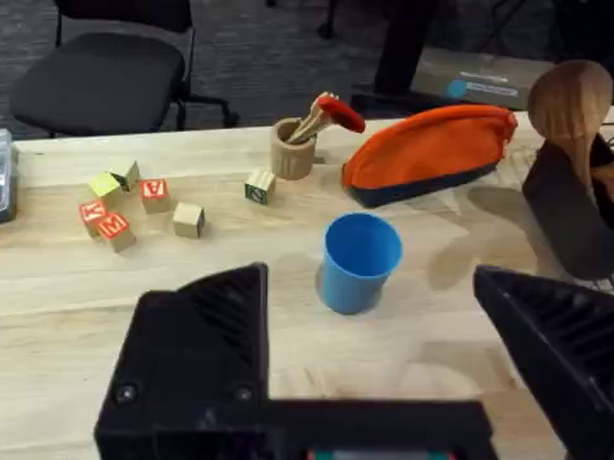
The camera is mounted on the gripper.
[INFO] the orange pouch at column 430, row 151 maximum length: 0.232m.
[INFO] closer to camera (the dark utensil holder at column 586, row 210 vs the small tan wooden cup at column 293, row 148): The dark utensil holder.
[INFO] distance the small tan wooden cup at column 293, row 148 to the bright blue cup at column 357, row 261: 0.165m.
